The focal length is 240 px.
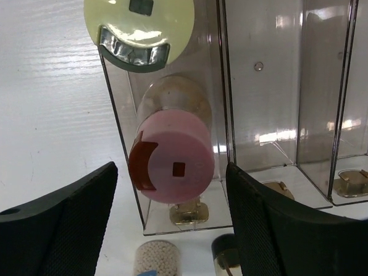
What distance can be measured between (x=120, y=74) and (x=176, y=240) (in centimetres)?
20.9

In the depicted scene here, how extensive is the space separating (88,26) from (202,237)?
269mm

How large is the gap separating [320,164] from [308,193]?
0.03 meters

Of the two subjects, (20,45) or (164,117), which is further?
(20,45)

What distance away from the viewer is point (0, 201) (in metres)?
0.26

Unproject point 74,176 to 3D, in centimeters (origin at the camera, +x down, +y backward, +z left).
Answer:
(4.2, -25.6, 11.7)

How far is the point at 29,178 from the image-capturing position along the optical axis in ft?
0.83

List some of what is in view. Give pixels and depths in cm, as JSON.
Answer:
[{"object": "yellow-green-lid jar", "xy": [139, 25], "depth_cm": 10.2}, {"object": "pink-lid jar", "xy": [174, 164], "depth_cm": 12.9}]

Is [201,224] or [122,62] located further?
[201,224]

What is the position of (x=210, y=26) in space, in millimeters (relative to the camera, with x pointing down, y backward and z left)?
(-94, -205, -22)

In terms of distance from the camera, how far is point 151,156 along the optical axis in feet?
0.42

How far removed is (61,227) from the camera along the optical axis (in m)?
0.08

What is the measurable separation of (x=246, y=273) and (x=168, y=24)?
10.9 centimetres

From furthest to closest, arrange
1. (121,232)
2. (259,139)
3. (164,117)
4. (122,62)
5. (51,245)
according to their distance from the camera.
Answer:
1. (121,232)
2. (259,139)
3. (164,117)
4. (122,62)
5. (51,245)

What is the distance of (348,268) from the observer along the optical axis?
4.5 cm

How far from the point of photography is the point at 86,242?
0.330ft

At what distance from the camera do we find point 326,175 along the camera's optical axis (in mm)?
207

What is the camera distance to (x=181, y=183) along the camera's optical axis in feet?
0.44
